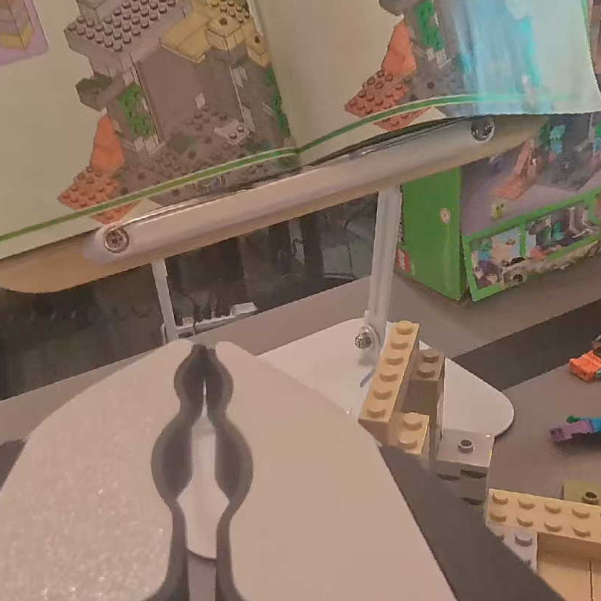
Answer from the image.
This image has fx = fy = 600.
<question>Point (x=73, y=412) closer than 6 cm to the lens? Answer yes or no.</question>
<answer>No</answer>
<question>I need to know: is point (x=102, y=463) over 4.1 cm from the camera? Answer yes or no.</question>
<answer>Yes</answer>
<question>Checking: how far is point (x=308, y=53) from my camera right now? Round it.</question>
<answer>30 cm</answer>
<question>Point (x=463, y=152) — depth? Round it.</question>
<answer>33 cm</answer>
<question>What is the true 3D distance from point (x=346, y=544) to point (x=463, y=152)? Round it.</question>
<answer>28 cm</answer>
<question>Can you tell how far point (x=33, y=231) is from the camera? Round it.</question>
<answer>26 cm</answer>
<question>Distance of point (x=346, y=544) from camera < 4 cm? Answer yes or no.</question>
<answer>No</answer>
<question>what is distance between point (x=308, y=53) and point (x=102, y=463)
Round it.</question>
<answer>25 cm</answer>
